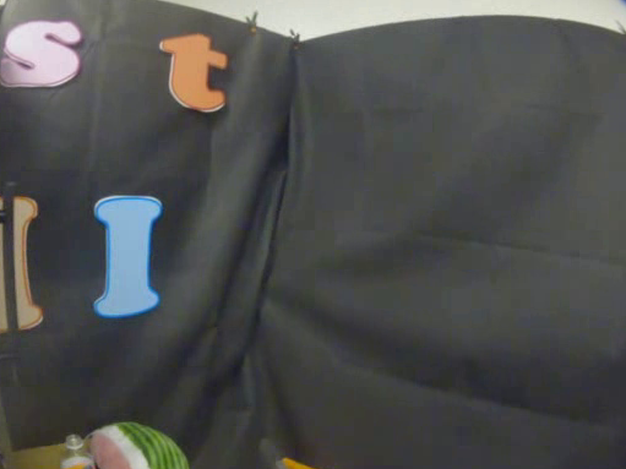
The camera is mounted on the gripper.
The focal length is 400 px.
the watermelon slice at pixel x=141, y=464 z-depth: 54.4 centimeters
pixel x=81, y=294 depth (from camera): 70.3 centimeters
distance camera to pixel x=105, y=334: 74.4 centimeters
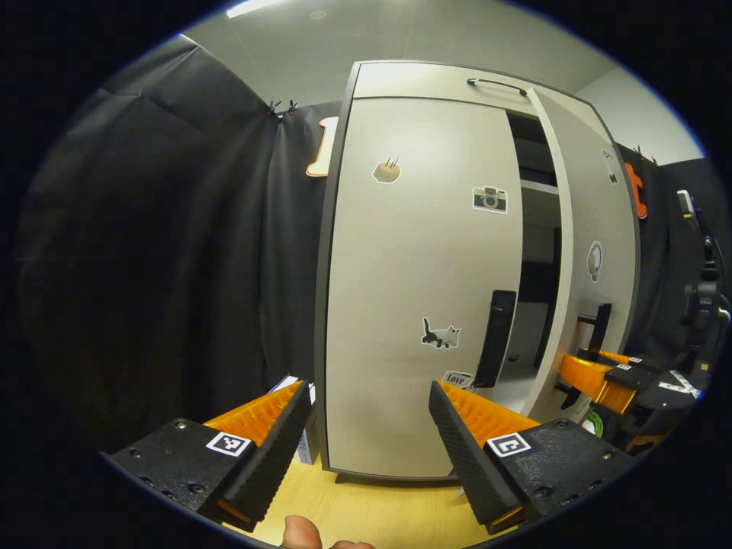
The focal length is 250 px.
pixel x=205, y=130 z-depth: 44.1 centimeters
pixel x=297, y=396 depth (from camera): 11.9 centimeters
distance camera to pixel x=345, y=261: 31.3 centimeters
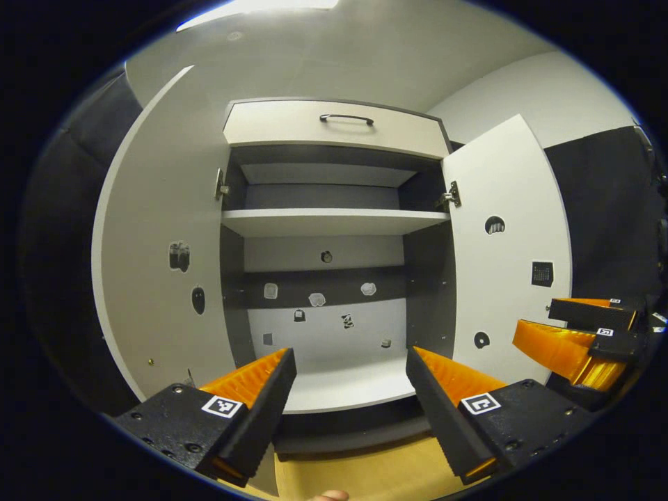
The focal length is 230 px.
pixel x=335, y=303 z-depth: 64.7 centimeters
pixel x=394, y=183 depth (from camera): 64.9 centimeters
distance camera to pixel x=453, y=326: 42.9 centimeters
